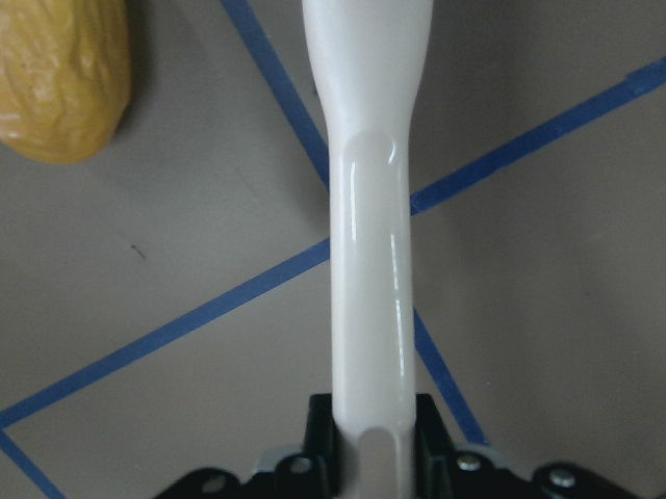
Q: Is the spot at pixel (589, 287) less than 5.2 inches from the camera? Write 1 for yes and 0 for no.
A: 0
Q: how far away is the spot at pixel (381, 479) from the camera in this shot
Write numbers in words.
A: Five inches.
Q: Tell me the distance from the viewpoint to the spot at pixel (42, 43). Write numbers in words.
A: Eight inches.
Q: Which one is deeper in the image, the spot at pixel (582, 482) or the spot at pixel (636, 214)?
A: The spot at pixel (636, 214).
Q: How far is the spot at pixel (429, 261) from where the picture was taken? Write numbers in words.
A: Nine inches.
